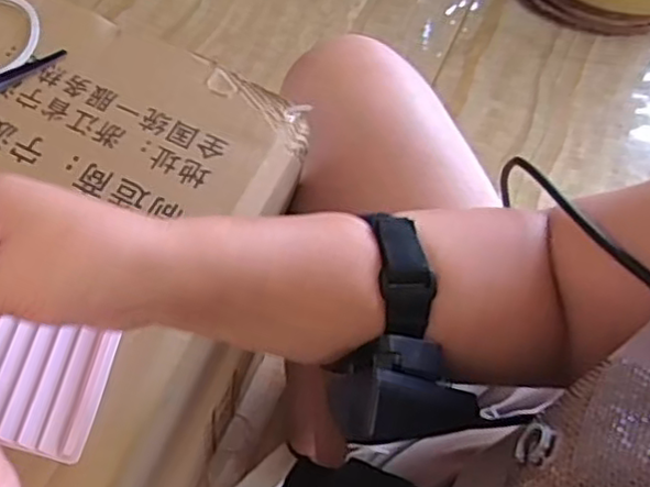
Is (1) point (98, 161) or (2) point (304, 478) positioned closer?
(1) point (98, 161)

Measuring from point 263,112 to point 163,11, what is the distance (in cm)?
89.9

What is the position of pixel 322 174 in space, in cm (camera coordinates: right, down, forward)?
(-0.5, -5.6, 56.2)

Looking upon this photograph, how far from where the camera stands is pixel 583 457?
29.2 centimetres

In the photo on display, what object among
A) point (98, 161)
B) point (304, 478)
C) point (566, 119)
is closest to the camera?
point (98, 161)

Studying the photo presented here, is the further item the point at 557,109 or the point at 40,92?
the point at 557,109

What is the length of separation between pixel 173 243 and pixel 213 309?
0.038 metres

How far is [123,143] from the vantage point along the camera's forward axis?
460 millimetres

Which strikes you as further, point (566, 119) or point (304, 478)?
point (566, 119)

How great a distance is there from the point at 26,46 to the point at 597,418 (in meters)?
0.424

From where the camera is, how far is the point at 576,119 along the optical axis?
1301mm

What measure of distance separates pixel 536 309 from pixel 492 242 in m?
0.038

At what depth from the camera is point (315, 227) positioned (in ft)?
1.167

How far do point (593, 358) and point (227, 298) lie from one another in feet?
0.600

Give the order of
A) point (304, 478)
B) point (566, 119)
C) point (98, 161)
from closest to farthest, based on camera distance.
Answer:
point (98, 161)
point (304, 478)
point (566, 119)

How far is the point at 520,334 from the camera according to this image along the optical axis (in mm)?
381

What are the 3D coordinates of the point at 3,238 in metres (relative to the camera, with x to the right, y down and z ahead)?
(-0.141, -0.002, 0.287)

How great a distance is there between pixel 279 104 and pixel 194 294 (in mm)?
215

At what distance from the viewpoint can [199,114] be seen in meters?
0.480

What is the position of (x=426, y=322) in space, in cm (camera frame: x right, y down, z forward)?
(4.5, 3.7, 35.8)

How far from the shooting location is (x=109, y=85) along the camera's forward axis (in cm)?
47.8

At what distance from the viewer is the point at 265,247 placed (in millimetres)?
330

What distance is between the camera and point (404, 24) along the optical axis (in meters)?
1.378
